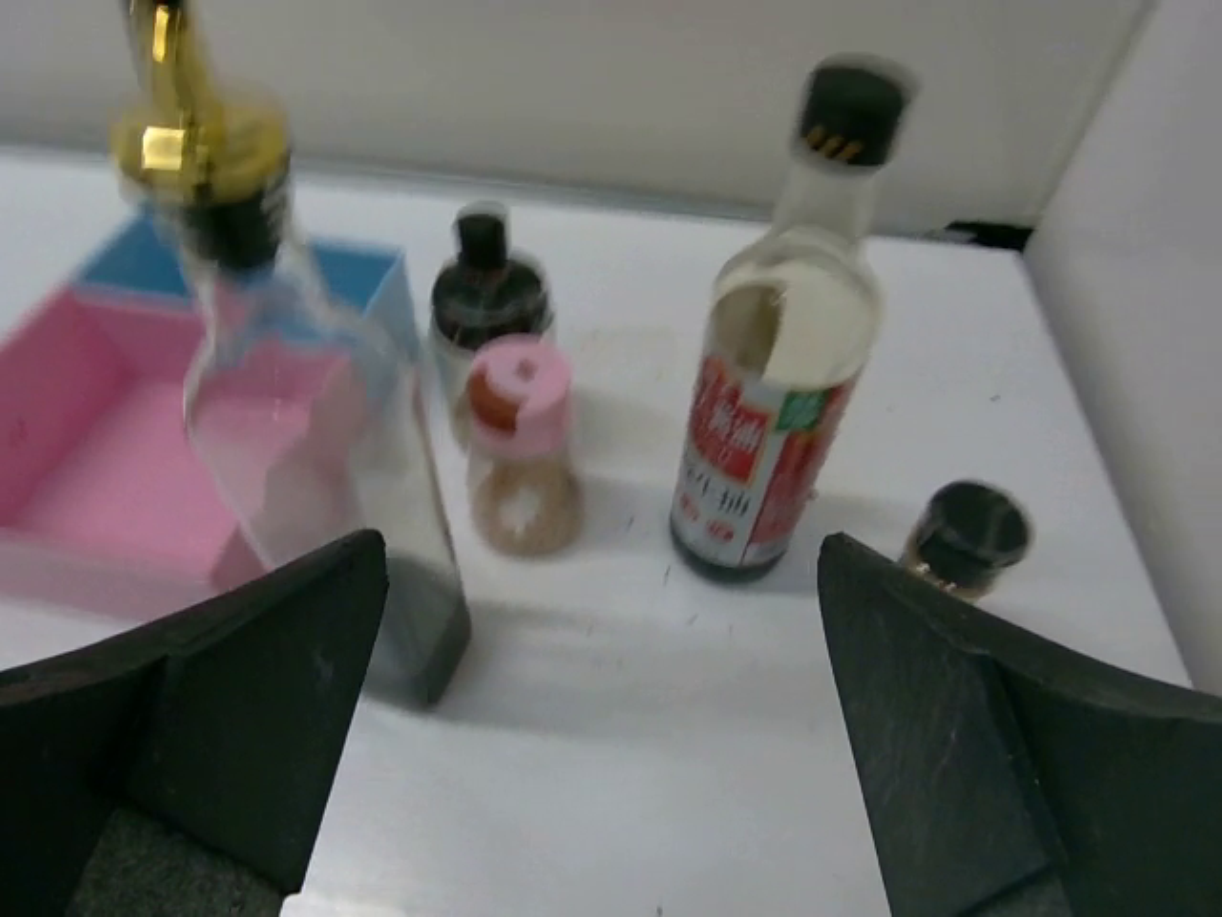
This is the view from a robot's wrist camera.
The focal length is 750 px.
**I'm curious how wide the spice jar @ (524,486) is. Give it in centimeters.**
4.5

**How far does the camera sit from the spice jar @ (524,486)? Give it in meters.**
0.354

